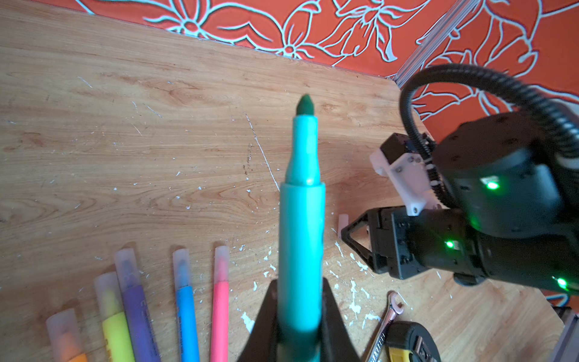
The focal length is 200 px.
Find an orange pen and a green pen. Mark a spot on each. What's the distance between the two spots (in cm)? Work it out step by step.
Orange pen: at (66, 335), depth: about 16.7 cm
Green pen: at (302, 220), depth: about 6.5 cm
Difference across the image: about 21.9 cm
Depth difference = 16.7 - 6.5 = 10.2 cm
Distance = sqrt(difference across the image^2 + depth difference^2) = sqrt(21.9^2 + 10.2^2) = 24.2 cm
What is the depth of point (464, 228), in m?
0.176
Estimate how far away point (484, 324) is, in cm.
34.2
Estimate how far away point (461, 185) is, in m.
0.134
